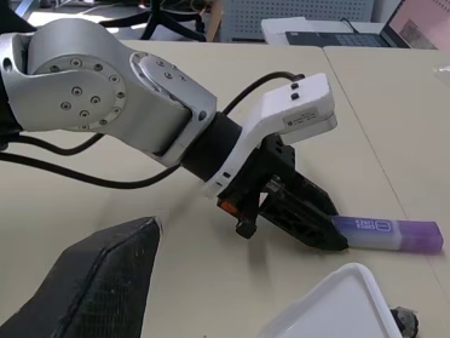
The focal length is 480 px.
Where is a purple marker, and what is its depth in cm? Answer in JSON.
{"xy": [370, 233], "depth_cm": 37.6}
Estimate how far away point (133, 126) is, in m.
0.302
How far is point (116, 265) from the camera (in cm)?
7.9
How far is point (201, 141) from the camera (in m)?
0.320
